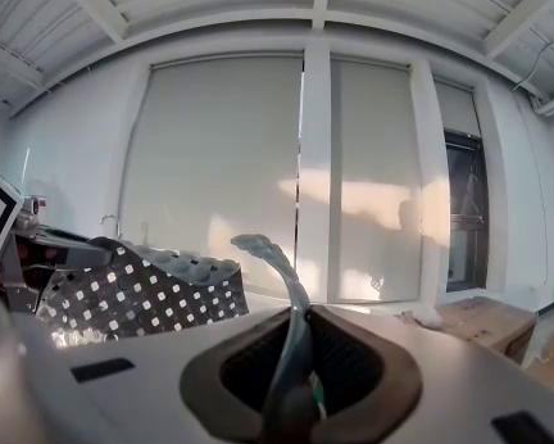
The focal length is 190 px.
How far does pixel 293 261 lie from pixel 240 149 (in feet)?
3.139

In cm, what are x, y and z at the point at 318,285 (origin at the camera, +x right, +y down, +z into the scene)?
(26.8, 42.1, 122.8)

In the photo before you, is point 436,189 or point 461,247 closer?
point 436,189

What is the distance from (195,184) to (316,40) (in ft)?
5.272

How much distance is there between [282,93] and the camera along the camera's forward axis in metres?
1.449

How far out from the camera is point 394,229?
133.3cm

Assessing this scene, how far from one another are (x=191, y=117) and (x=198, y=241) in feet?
3.526

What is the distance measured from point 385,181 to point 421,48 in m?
1.430

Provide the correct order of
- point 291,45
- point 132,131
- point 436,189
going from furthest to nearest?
1. point 132,131
2. point 291,45
3. point 436,189

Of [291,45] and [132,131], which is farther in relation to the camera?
[132,131]

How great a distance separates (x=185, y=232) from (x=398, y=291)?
175.7cm

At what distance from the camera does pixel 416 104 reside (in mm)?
1288

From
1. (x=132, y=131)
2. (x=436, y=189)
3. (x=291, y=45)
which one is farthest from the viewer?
(x=132, y=131)

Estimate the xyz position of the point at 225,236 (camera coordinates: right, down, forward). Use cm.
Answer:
(-39.6, 11.3, 147.2)

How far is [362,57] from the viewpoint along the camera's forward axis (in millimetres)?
1347

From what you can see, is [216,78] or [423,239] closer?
[423,239]

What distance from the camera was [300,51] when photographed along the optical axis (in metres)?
1.415

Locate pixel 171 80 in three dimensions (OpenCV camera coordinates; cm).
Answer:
(-110.7, -139.4, 157.7)

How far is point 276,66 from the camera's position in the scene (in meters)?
1.454

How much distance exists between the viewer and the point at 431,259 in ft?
3.926

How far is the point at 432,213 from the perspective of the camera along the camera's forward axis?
1.201 m

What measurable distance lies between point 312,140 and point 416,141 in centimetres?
94.9

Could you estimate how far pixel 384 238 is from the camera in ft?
4.400
